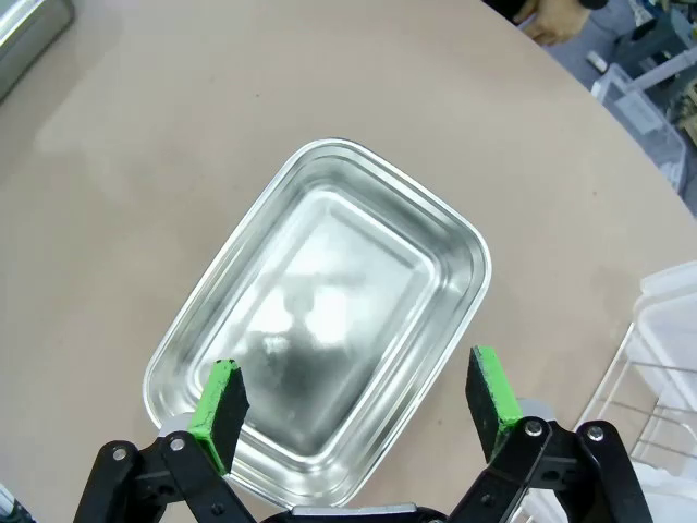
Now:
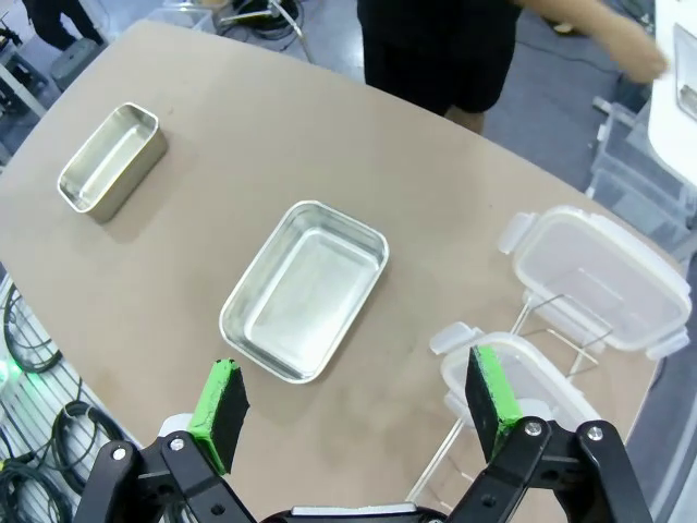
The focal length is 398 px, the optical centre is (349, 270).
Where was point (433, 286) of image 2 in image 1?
[517, 315]
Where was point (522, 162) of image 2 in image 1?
[628, 138]
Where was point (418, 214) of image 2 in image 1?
[504, 187]
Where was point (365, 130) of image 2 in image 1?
[422, 25]
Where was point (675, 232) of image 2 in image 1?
hidden
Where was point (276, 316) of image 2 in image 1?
[246, 352]
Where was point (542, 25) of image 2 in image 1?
out of view
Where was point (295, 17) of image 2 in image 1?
out of view
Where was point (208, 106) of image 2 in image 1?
out of view
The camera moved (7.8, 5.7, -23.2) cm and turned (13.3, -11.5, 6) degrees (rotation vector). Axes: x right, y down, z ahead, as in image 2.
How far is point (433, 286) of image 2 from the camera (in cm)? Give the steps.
In image 1: (517, 315)
Lens distortion: too large to triangulate
Depth by eye ≈ 45.7 cm
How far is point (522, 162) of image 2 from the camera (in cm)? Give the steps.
In image 1: (628, 138)
Lens distortion: too large to triangulate
Depth by eye ≈ 50.0 cm
